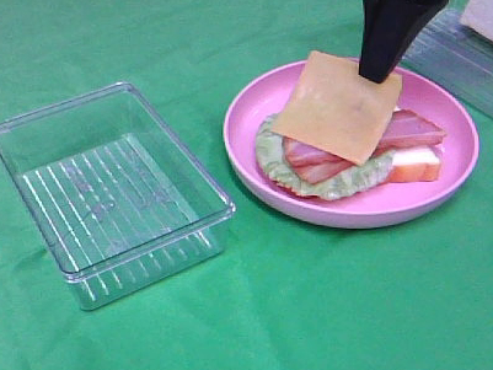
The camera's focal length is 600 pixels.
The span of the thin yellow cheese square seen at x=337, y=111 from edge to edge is 0.080 m.
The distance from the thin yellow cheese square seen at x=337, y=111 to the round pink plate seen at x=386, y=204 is 0.085 m.
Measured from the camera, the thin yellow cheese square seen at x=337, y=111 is 0.483 m away.
